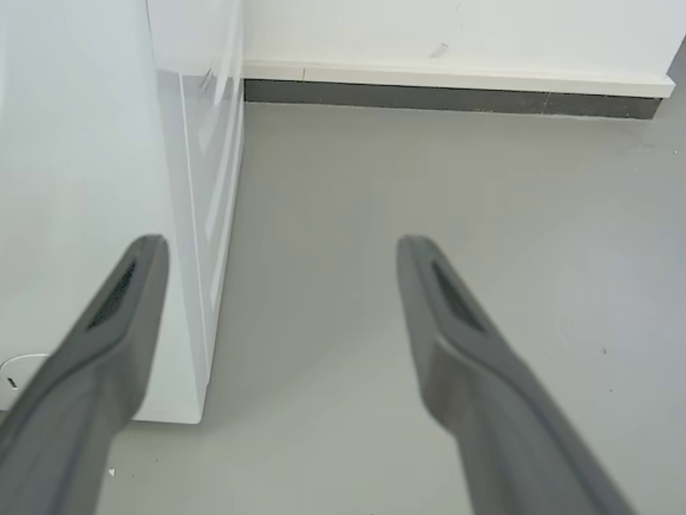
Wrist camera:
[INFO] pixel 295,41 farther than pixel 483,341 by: 79 centimetres
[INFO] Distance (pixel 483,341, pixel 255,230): 68 centimetres
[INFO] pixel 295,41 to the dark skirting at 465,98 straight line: 29 centimetres
